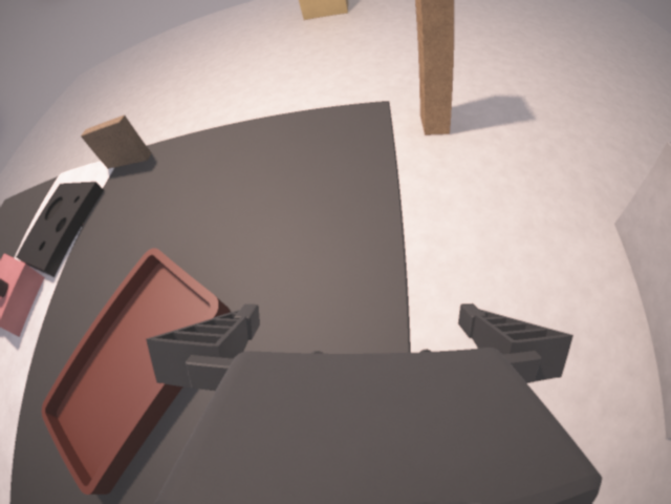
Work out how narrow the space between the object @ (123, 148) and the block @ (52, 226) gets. 4 cm.
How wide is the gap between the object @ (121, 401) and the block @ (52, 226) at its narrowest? 16 cm.
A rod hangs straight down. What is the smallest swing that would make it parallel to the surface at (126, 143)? 0 deg.
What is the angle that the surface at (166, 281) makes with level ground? 0 deg.
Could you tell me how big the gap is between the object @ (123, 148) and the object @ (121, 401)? 20 cm.
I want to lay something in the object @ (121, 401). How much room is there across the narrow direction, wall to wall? 10 cm.
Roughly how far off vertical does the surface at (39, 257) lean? 90 deg.
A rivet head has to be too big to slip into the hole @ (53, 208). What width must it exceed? 5 cm.
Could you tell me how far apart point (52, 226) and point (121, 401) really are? 31 cm.
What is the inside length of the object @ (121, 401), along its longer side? 21 cm.
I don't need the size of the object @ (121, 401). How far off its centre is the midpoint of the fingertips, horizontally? 22 cm.
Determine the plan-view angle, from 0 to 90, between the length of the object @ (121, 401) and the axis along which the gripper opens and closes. 56 deg.
